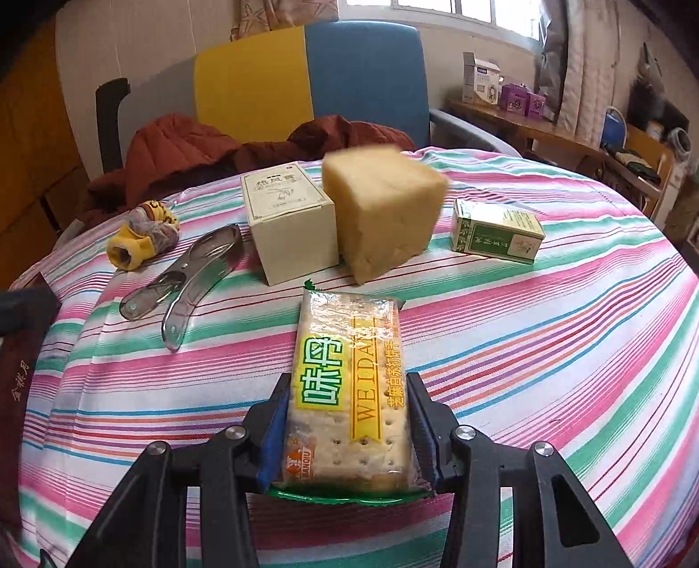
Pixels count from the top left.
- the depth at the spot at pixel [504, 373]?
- 0.119 m
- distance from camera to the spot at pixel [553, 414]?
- 0.096 m
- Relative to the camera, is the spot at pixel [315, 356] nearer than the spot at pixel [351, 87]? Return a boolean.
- True
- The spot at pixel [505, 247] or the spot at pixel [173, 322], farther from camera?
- The spot at pixel [505, 247]
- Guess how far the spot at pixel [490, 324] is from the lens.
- 0.143 m
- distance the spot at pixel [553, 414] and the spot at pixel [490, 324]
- 0.064 m
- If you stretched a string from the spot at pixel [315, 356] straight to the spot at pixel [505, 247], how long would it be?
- 0.158 m
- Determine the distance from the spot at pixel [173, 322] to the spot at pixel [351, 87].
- 0.839 m
